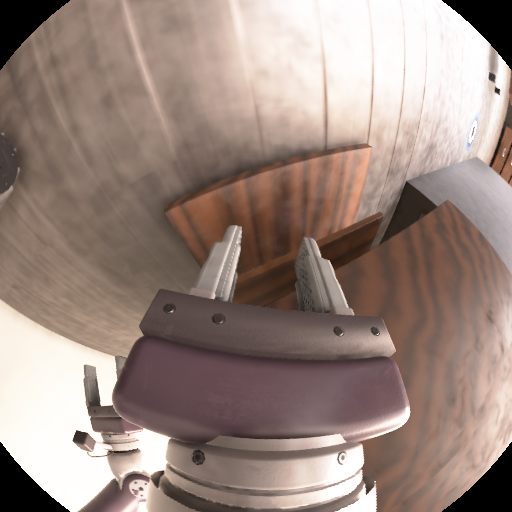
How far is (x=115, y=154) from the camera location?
0.200 metres

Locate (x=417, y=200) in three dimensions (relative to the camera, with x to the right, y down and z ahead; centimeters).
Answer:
(61.2, -21.0, 51.7)

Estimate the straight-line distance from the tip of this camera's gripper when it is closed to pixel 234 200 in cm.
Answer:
18.8

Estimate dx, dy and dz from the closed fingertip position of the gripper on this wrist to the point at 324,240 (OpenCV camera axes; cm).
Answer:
(9.0, -1.5, 11.5)

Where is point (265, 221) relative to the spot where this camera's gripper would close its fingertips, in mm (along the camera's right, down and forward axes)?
(8, -62, 225)

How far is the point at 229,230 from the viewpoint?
0.443ft

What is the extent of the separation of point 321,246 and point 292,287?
9.9cm

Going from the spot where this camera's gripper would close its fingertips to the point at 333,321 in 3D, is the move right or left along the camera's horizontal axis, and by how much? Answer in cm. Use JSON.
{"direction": "right", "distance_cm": 1.8}

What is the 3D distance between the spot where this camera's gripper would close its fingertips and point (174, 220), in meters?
0.209

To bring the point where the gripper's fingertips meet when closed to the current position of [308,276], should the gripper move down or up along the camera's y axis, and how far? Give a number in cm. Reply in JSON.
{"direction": "down", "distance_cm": 2.0}

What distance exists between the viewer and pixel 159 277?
0.425 metres

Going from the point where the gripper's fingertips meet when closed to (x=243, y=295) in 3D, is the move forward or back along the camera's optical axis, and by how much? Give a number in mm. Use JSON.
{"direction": "forward", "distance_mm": 127}

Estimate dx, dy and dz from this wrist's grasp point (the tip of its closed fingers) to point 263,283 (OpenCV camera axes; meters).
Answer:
(0.000, 0.048, 0.123)

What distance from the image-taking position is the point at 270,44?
0.154m

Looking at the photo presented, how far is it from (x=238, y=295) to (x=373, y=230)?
0.867ft

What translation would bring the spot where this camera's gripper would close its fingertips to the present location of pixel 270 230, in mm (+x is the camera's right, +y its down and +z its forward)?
(20, -47, 251)

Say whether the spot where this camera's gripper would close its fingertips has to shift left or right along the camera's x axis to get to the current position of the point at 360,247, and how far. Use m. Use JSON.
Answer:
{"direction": "right", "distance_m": 0.190}

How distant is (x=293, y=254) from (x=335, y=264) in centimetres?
12.1

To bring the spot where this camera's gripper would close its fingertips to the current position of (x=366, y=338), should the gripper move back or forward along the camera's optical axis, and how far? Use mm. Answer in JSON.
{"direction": "back", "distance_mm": 94}

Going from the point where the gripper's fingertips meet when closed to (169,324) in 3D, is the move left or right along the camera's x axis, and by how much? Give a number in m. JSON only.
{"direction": "left", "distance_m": 0.039}
